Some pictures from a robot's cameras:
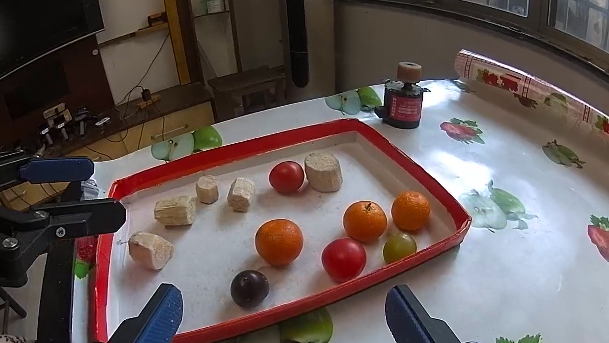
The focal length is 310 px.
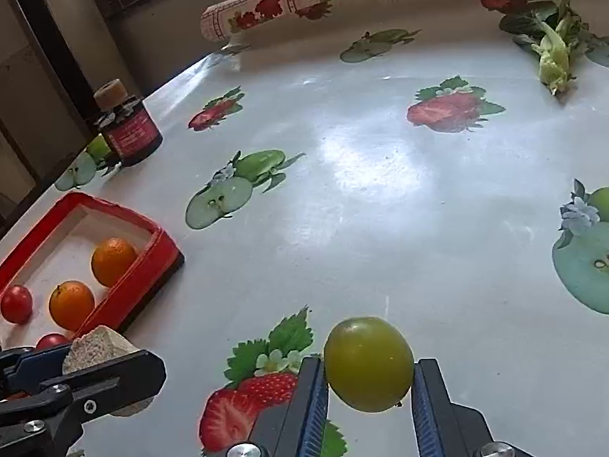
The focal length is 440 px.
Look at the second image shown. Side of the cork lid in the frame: left.
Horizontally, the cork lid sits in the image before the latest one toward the right.
